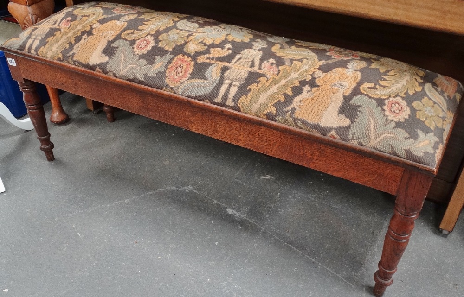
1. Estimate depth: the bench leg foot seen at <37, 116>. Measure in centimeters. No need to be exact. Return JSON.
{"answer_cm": 239}
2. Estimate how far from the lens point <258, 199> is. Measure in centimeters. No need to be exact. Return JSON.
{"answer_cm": 237}
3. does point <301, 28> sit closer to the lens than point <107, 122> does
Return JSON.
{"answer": true}
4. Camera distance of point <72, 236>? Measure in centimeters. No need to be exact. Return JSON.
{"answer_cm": 218}
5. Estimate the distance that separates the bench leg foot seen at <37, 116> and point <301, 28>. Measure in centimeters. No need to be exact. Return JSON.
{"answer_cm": 105}
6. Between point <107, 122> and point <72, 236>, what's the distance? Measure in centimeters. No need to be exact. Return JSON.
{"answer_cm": 78}
